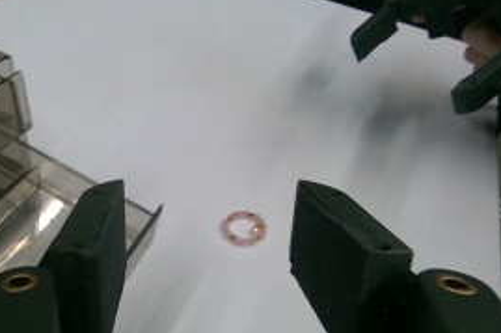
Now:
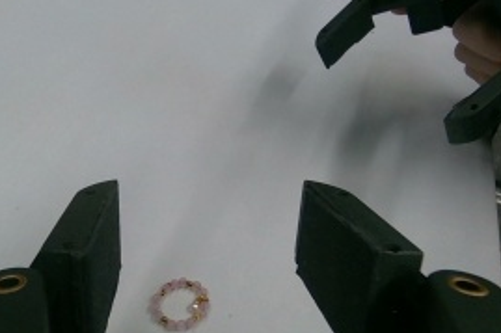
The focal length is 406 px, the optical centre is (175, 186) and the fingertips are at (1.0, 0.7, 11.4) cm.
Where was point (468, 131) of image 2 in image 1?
[469, 102]
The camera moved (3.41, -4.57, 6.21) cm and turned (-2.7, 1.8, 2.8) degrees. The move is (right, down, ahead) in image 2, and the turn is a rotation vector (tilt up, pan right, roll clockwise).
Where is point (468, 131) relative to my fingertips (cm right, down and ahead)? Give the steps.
Match in image 1: (469, 102)
Lens distortion: small
Corrected for the turn = (469, 102) rotated by (2.7, -1.8, -2.8) degrees = (448, 70)
Disparity in y = 70 - 131 = -61 px
Pixels from centre = 70 - 186 = -116 px
Depth = (focal length * move down - pixels from centre * move ahead) / disparity = (406 * (-4.57) - (-116) * 6.21) / (-61) = (-1855.42 - (-720.36)) / (-61) = -1135.06 / (-61) = 18.6 cm
Right of the camera: about 13.6 cm
Down from the camera: about -2.6 cm
Offset = (right, down, depth) - fingertips = (13.6, -2.6, 18.6) - (1.0, 0.7, 11.4) = (12.6, -3.3, 7.2) cm
Would the fingertips close on that exact spot? no
